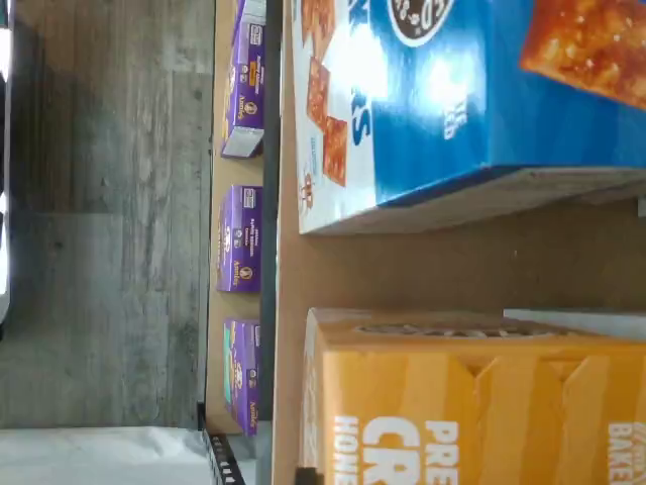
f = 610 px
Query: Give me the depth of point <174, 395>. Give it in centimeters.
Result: Looks like 101.3 centimeters.
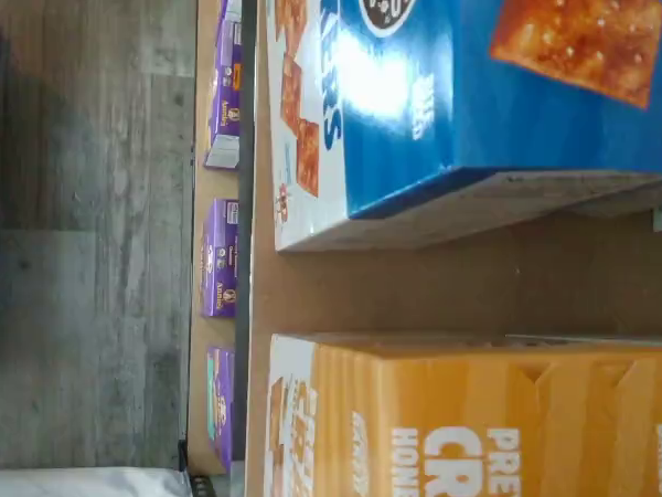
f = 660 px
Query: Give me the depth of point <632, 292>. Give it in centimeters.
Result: Looks like 38.3 centimeters.
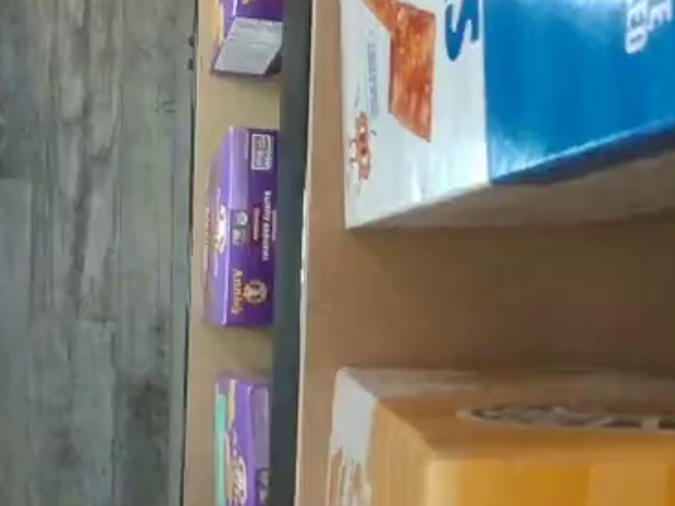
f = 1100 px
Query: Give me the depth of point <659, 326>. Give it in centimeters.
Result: Looks like 34.2 centimeters.
